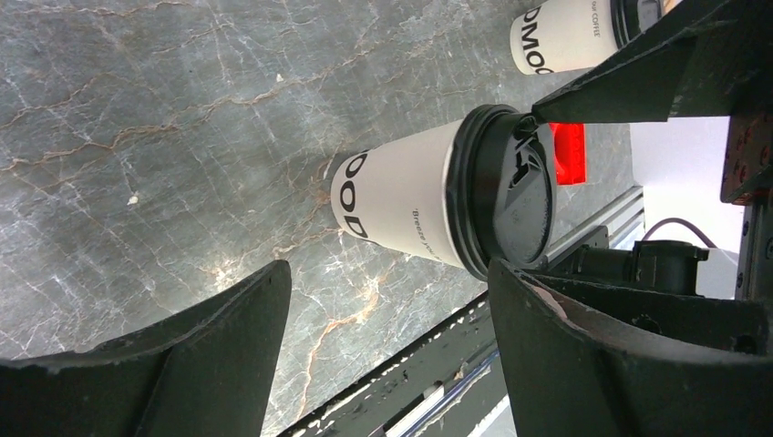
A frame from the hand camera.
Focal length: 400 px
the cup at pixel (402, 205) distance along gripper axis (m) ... 0.053
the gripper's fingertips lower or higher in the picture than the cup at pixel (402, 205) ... lower
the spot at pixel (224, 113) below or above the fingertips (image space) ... above
